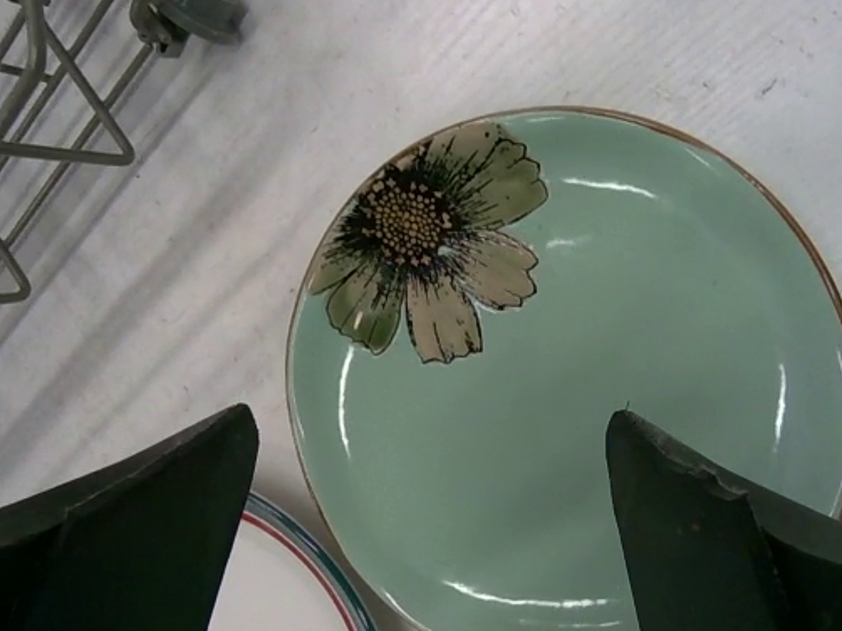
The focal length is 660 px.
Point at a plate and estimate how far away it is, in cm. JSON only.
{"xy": [545, 269], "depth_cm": 22.8}
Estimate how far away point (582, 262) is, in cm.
22.3
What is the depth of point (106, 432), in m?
0.34
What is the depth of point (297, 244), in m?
0.27
